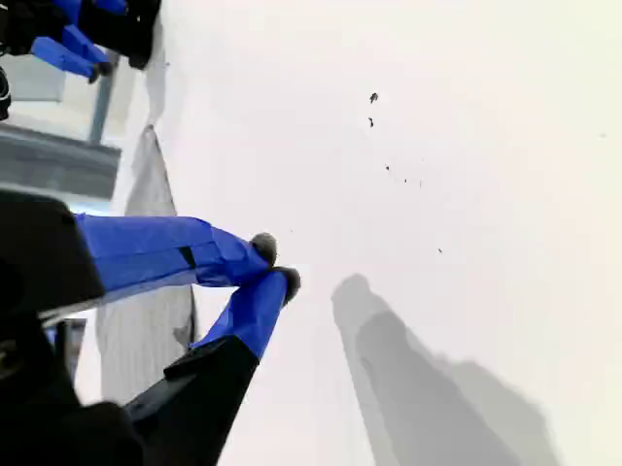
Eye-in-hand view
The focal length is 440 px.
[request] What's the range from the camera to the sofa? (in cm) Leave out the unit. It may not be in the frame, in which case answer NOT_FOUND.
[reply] NOT_FOUND
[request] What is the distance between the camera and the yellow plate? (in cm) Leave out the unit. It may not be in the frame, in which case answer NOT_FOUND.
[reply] NOT_FOUND
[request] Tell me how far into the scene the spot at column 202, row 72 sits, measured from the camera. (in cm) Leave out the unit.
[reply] 32.5
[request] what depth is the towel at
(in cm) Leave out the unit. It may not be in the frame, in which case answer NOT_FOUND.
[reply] 39.6
